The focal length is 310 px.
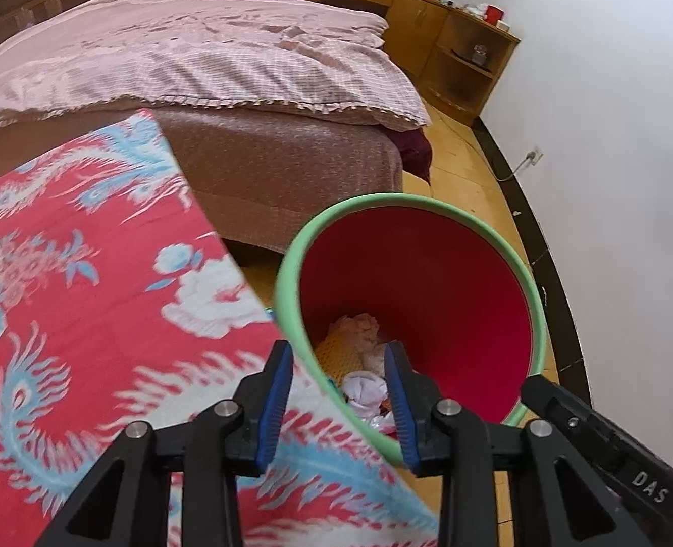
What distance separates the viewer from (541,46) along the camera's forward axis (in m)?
1.125

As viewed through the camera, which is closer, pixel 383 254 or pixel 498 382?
pixel 498 382

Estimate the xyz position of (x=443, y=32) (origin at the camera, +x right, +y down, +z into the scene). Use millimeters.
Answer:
(796, -1825, 1720)

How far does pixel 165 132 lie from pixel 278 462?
1.898ft

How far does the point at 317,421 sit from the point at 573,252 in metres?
1.247

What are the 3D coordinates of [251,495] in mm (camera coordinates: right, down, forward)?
(-40, 104, 114)

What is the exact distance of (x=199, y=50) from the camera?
487mm

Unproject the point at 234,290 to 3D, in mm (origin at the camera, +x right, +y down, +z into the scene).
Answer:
(-60, 10, 176)

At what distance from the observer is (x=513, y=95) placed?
4.766 ft

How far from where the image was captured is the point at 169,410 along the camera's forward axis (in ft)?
0.419

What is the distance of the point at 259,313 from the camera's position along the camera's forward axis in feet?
0.563

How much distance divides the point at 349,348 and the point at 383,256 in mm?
151

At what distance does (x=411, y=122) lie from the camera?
51.7 centimetres

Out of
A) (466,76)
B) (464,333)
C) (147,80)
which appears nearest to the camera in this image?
(464,333)

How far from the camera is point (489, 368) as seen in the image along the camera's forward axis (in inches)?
11.56

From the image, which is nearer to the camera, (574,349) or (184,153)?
(184,153)

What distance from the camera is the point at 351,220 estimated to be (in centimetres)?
27.6

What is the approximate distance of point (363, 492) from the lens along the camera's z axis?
0.412ft

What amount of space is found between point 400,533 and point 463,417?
0.101m

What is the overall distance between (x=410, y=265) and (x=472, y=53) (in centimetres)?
231.4

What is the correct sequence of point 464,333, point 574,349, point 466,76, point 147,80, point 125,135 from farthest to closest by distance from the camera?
point 466,76 > point 574,349 > point 147,80 > point 464,333 > point 125,135

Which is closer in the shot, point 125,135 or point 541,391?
point 541,391

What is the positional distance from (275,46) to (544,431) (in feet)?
2.651
